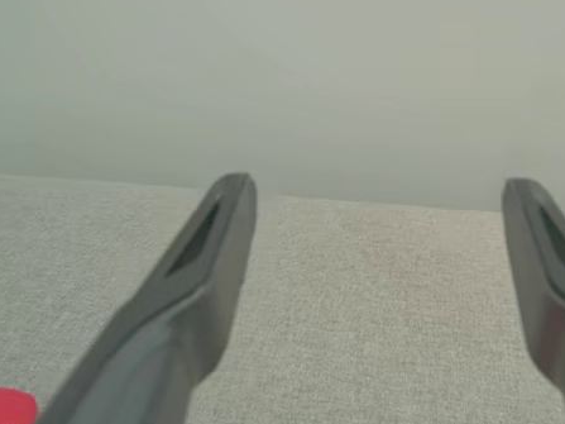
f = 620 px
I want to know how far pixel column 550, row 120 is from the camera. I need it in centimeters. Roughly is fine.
63 cm
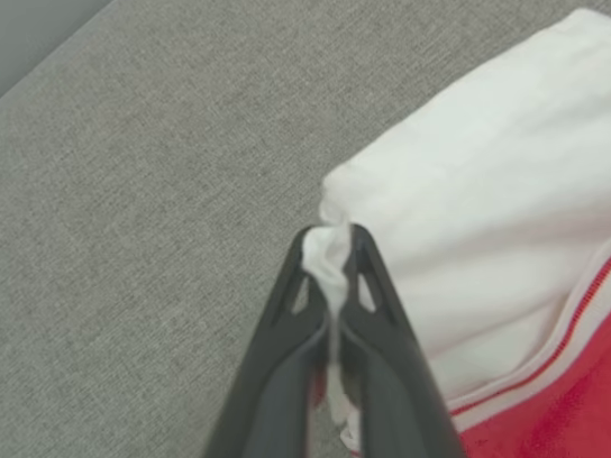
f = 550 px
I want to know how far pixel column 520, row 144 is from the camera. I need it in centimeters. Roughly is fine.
13 cm
